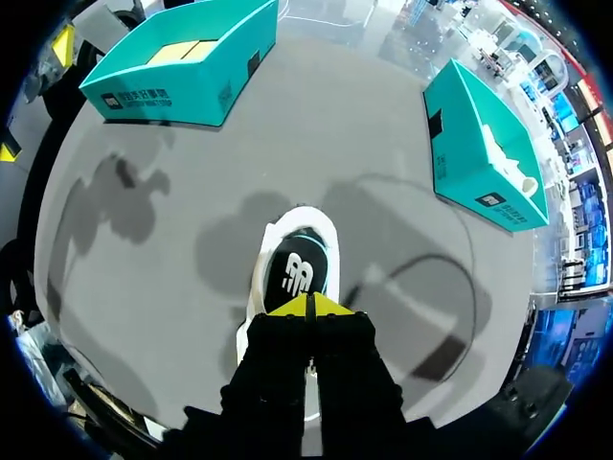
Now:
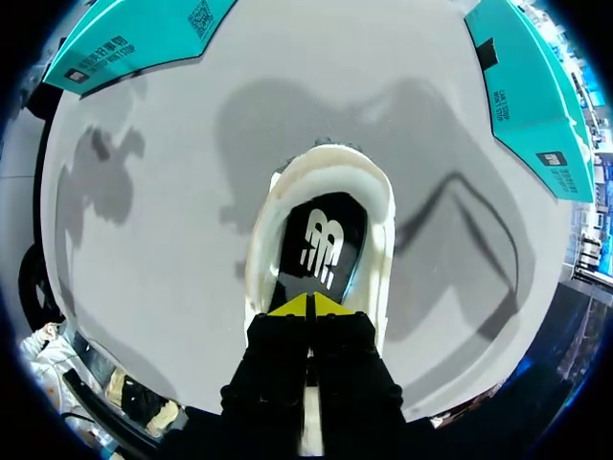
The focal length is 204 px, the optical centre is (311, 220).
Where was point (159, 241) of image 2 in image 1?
[173, 263]
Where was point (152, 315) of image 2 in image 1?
[151, 327]
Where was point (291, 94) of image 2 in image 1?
[284, 169]
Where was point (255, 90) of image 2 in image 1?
[259, 163]
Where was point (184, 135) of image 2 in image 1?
[204, 187]
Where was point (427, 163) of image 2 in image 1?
[378, 219]
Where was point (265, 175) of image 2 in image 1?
[263, 225]
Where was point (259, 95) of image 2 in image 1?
[262, 167]
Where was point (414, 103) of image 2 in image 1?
[370, 176]
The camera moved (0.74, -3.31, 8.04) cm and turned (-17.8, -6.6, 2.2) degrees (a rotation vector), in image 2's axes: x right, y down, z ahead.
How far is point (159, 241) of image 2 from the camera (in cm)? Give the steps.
Match in image 1: (173, 263)
Lens distortion: too large to triangulate
Depth ≈ 18.3 cm
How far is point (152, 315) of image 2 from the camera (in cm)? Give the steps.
Match in image 1: (151, 327)
Lens distortion: too large to triangulate
Depth ≈ 19.4 cm
